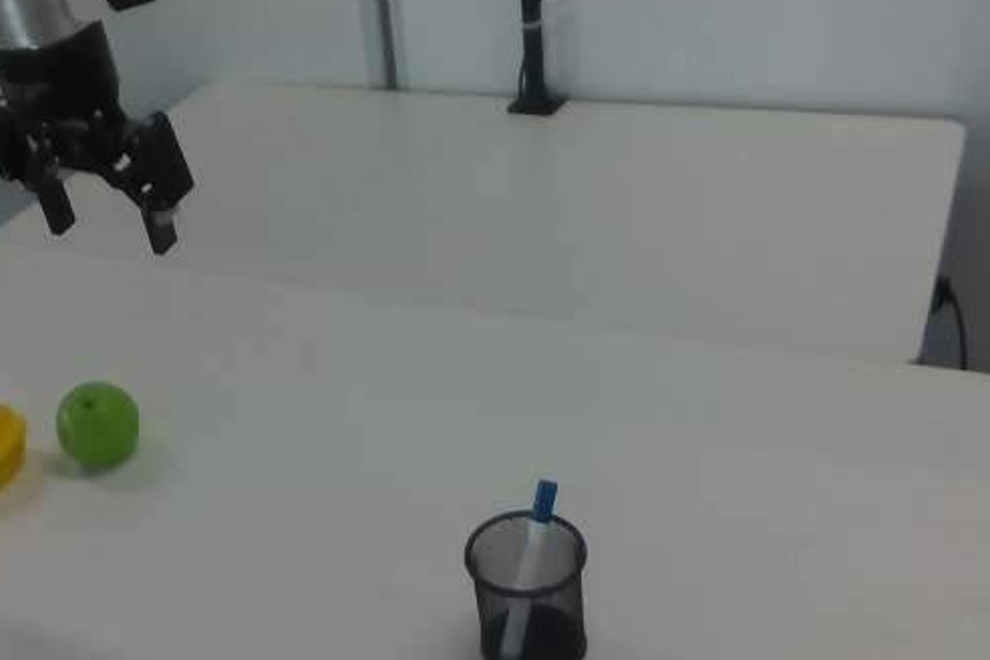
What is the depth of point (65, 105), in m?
0.778
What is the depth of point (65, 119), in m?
0.784
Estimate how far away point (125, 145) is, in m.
0.826
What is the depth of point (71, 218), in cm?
90.7
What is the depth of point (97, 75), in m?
0.783
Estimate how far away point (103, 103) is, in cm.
79.3
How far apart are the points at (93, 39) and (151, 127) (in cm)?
6.5
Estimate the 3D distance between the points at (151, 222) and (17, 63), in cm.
14.0
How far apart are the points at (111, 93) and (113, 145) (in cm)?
3.4
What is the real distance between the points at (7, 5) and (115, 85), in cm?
9.6
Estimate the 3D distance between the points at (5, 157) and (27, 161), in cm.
2.0
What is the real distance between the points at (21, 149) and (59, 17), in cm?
16.6
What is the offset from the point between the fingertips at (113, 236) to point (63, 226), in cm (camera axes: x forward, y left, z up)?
1.4, 4.0, 0.9
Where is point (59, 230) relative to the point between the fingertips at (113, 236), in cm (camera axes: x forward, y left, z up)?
1.1, 4.2, 0.6
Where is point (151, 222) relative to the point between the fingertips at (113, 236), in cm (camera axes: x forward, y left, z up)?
-4.5, -3.6, 0.5
